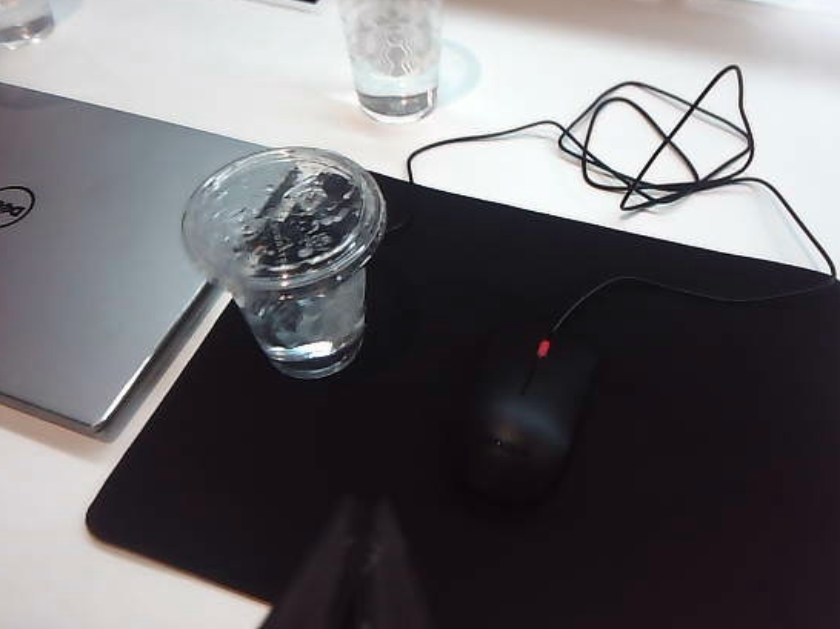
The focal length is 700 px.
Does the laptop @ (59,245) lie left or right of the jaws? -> The laptop @ (59,245)? left.
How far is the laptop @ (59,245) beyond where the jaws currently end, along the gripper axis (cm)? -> Still 32.1 centimeters.
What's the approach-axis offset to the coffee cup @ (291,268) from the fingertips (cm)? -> I'd say 20.5 centimeters.
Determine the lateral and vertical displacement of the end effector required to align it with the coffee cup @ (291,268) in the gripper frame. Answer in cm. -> Go 6.1 centimeters left and 8.8 centimeters down.
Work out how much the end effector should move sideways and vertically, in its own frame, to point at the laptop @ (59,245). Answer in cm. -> You'd move 23.8 centimeters left and 14.7 centimeters down.
